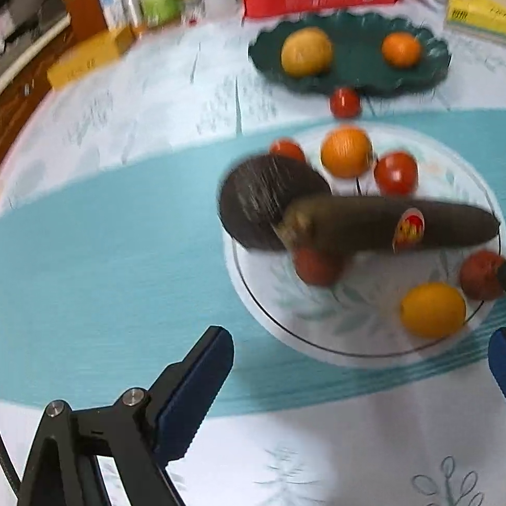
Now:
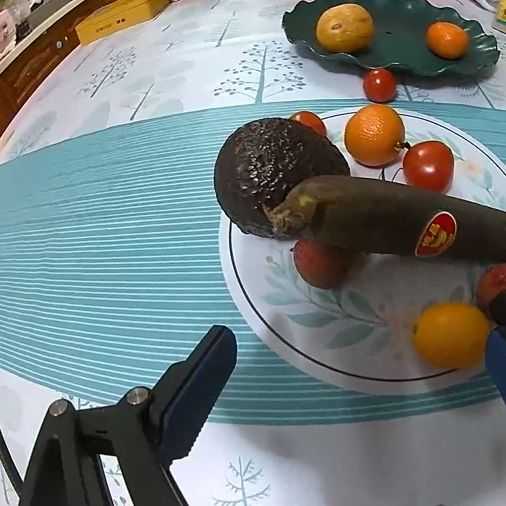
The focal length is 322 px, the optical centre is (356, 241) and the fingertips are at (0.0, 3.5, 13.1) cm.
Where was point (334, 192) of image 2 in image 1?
[321, 208]
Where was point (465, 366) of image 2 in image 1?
[448, 334]
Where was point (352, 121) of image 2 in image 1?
[325, 143]
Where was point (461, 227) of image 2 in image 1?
[429, 221]
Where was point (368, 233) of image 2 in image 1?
[354, 237]
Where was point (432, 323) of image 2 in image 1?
[416, 303]
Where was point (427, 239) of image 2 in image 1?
[401, 235]
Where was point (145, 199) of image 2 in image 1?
[147, 232]
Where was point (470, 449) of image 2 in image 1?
[466, 405]
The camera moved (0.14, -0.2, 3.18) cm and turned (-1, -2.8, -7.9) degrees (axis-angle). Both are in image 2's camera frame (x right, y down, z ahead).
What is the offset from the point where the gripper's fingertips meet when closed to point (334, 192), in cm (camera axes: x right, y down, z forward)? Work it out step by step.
Match in image 1: (321, 208)
Lens distortion: small
Corrected for the turn = (321, 208) rotated by (1, 2.8, 7.9) degrees = (342, 199)
Parallax in x = 342 − 334 = 8 px, too small to triangulate
Depth ≈ 11.4 cm
Right of the camera = (x − centre x) × depth / focal length = (334 − 356) × 11.4 / 322 = -0.8 cm
Down from the camera = (y − centre y) × depth / focal length = (192 − 241) × 11.4 / 322 = -1.7 cm
From the fingertips = (right, down, depth) − fingertips = (-0.8, -1.7, 11.4) − (0.0, 3.5, 13.1) = (-0.8, -5.2, -1.7) cm
Between the fingers? no
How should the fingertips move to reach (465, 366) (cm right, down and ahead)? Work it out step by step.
Match in image 1: (448, 334)
Lens distortion: too large to triangulate
Depth ≈ 13.2 cm
Right of the camera ≈ 4.9 cm
Down from the camera ≈ 5.7 cm
From the fingertips = (right, down, depth) − fingertips = (4.9, 5.7, 13.2) − (0.0, 3.5, 13.1) = (4.9, 2.2, 0.1) cm
Between the fingers? no
